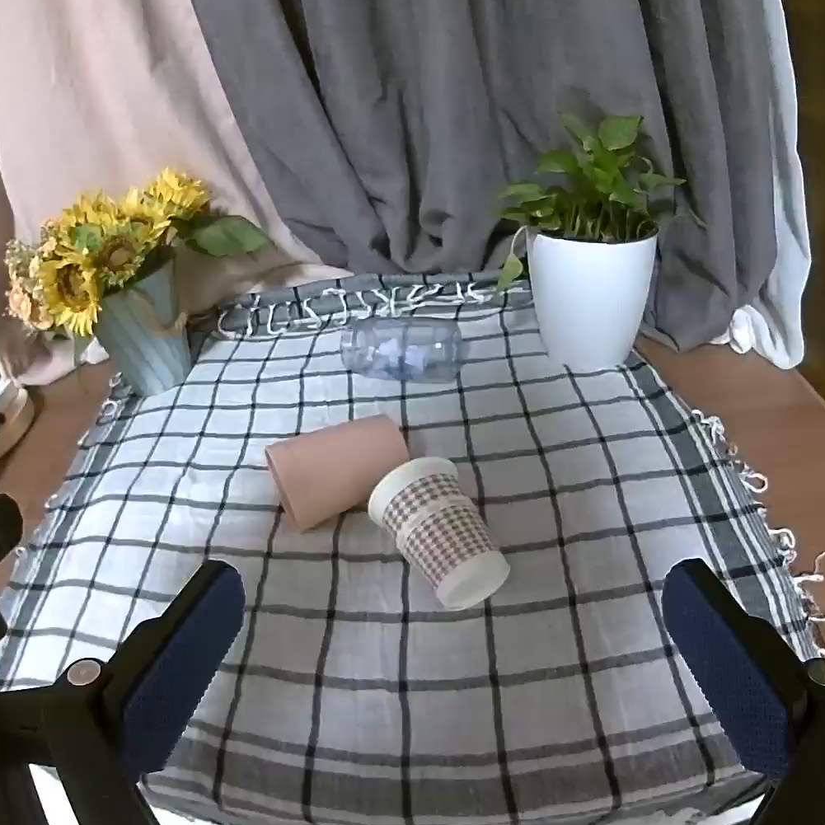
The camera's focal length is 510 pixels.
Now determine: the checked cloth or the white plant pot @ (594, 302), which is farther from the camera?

The white plant pot.

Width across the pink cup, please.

About 6.6 centimeters.

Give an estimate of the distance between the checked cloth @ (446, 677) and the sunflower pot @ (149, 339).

About 52.2 centimeters.

